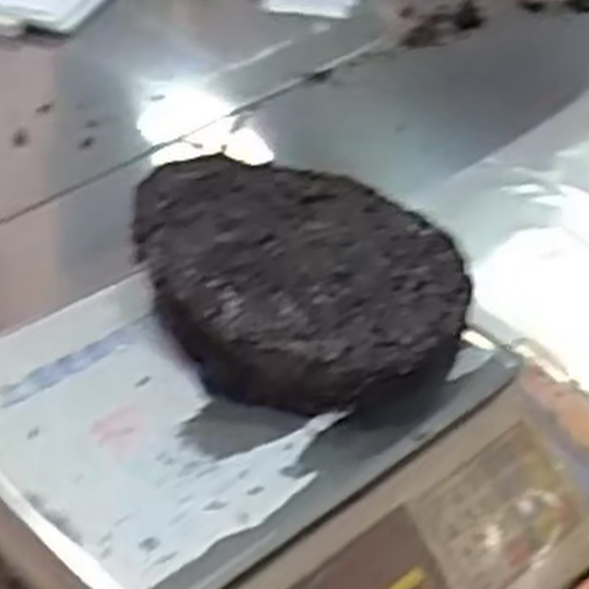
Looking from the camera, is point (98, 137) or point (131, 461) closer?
point (131, 461)

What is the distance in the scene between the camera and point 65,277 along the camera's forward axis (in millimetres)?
1244

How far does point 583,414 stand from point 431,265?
1.148 feet

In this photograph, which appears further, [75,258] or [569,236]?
[569,236]

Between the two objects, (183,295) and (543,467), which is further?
(543,467)

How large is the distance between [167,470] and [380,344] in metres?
0.147

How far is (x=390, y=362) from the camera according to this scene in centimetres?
65.8

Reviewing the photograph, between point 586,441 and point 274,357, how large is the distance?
438mm

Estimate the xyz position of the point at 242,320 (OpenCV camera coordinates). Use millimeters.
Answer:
(-31, 16, 661)

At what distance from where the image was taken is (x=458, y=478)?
69.6cm

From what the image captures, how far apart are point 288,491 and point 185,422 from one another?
3.06 inches

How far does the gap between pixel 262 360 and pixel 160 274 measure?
85 mm

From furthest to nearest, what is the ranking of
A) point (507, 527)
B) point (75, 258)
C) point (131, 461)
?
1. point (75, 258)
2. point (507, 527)
3. point (131, 461)

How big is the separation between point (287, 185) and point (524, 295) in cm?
84.4

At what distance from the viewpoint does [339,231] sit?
74.6 cm

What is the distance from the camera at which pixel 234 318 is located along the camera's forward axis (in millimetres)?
662

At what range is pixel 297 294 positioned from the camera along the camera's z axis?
0.683 metres

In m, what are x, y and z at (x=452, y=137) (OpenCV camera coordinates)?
(0.225, -0.224, 1.610)

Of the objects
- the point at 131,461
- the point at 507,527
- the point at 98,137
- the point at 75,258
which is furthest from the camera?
the point at 98,137

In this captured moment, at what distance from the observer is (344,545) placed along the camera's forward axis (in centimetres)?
63.2

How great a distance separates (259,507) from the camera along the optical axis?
1.973 ft

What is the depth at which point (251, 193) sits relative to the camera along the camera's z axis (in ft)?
2.483

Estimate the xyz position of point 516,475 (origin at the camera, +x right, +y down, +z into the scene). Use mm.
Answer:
(142, 116, 723)
